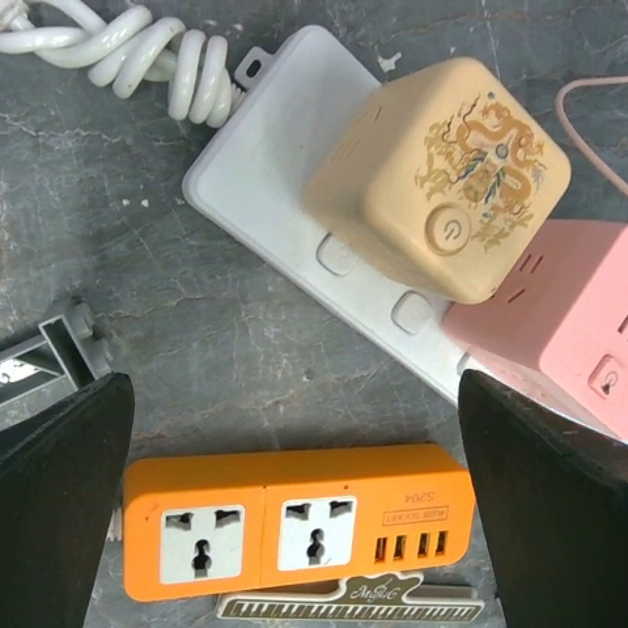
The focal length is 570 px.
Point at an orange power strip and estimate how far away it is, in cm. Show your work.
Location: (244, 522)
Edge pixels: (294, 452), (301, 582)
Size in the image = sqrt((301 - 294)^2 + (582 - 452)^2) = 130 px
Physical size: about 5.6 cm
Depth = focal length * physical size / size in the image = 570 * 5.6 / 130 = 24.6 cm
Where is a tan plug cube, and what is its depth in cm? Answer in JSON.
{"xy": [440, 182], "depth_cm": 16.0}
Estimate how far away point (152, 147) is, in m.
0.220
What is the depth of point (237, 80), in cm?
21.9
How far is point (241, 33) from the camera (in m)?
0.220
